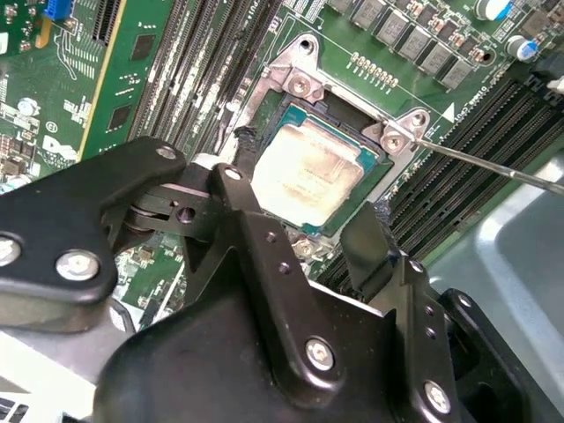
Checking: how far is the cpu at pixel <308, 172> from my camera right now? Answer in a sentence.
The distance from the camera to the cpu at pixel <308, 172> is 6.1 in.
Of the spot at <395, 400> and the spot at <334, 224>, which has the smaller depth? Answer in a sentence.
Of the spot at <395, 400> and the spot at <334, 224>, the lower depth value goes to the spot at <395, 400>.
Guess how far the spot at <77, 166> is from the lens. Answer in a sentence.
Looking through the camera, the spot at <77, 166> is about 3.2 in away.
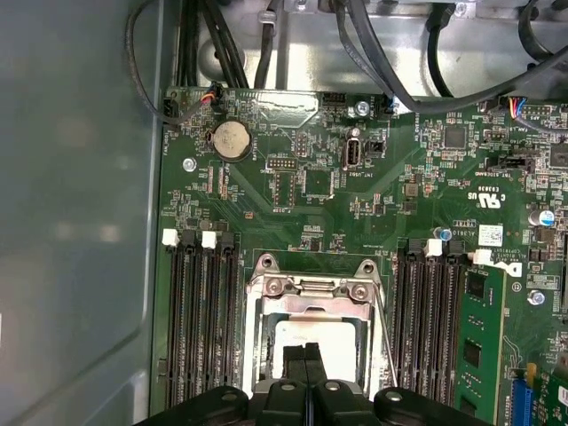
Checking: how far is the spot at <342, 153> from my camera right now? Answer in a sentence.
The distance from the camera to the spot at <342, 153> is 7.7 in.
Guess how far the cpu cover at pixel <312, 287> is from the lens. Answer in a sentence.
Looking through the camera, the cpu cover at pixel <312, 287> is about 7.4 in away.
